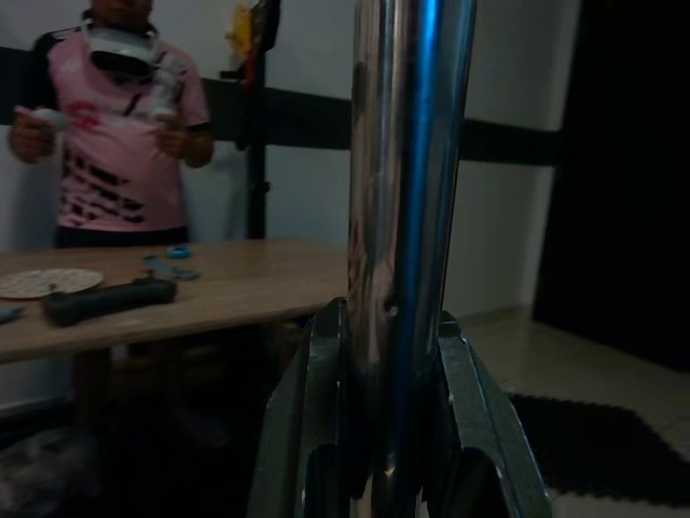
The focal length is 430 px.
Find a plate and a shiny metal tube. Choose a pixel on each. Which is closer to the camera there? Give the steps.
Plate: at (39, 283), depth ≈ 73.1 cm
Shiny metal tube: at (384, 360), depth ≈ 7.2 cm
Compare the depths: 7.2 < 73.1
Answer: shiny metal tube
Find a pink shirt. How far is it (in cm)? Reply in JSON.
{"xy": [121, 183], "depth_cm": 100.7}
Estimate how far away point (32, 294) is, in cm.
67.7
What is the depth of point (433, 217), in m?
0.067
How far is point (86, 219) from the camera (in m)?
1.005
